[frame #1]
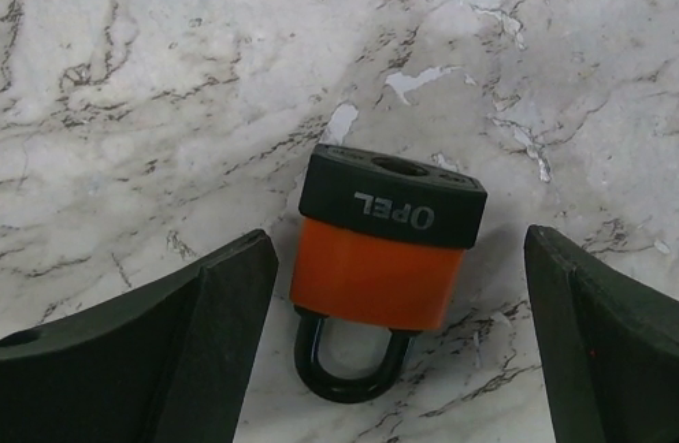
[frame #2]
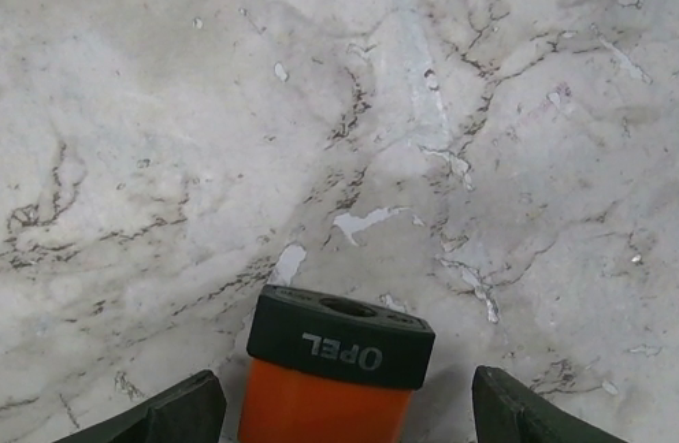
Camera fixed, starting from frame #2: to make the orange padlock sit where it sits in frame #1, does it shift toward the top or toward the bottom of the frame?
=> toward the top
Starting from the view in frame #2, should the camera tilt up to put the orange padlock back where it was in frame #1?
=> no
